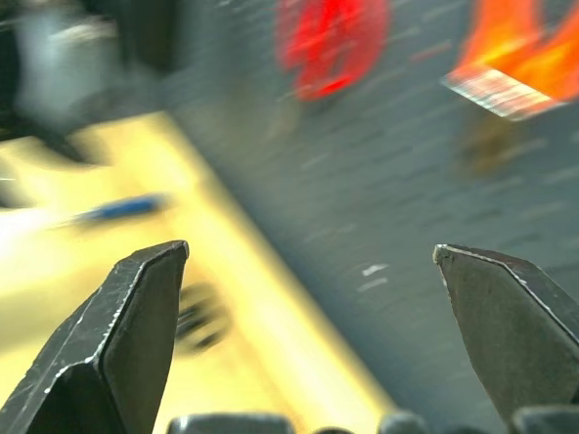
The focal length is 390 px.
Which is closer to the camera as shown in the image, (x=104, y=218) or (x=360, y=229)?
(x=360, y=229)

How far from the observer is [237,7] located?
0.37 meters

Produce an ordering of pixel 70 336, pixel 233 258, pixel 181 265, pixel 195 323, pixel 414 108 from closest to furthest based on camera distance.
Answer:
pixel 70 336
pixel 181 265
pixel 414 108
pixel 195 323
pixel 233 258

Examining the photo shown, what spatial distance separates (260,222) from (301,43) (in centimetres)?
22.4

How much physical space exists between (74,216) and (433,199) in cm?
39.0

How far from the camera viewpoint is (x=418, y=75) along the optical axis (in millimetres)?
242

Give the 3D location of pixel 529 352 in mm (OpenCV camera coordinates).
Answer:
(44, 25, 71)

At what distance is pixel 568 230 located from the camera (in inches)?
7.95

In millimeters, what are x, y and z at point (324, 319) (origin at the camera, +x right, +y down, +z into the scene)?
(36, 107, 408)

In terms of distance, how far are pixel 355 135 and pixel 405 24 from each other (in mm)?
86

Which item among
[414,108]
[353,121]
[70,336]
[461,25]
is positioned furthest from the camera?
[353,121]

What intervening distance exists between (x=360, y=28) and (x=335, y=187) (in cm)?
12.8

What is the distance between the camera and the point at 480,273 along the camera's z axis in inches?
3.42

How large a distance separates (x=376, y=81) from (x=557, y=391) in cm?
24.0

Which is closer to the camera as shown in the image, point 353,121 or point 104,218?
point 353,121

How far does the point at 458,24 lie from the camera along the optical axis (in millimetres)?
213

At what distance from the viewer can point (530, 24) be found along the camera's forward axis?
18.7cm

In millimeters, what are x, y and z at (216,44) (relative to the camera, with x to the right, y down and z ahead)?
(-82, -194, 427)

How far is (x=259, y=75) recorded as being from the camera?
0.38m

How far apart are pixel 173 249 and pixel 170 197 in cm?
42.0

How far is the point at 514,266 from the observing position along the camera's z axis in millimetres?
80

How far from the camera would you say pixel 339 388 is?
33.9cm

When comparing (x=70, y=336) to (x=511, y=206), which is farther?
(x=511, y=206)
